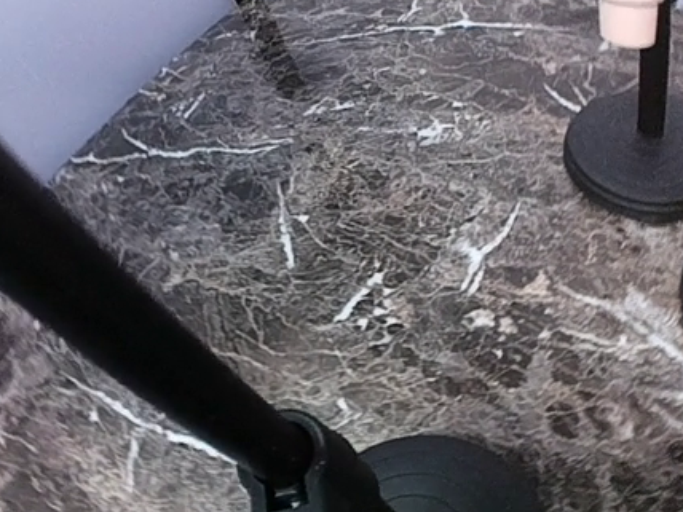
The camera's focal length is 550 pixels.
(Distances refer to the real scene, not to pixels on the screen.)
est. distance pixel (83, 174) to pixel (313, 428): 50.8 cm
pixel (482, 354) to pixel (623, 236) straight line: 10.6 cm
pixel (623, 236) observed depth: 27.6 cm
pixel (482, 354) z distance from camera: 26.0 cm
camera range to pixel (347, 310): 30.3 cm
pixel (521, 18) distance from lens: 44.8 cm
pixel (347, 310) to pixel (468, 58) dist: 25.3 cm
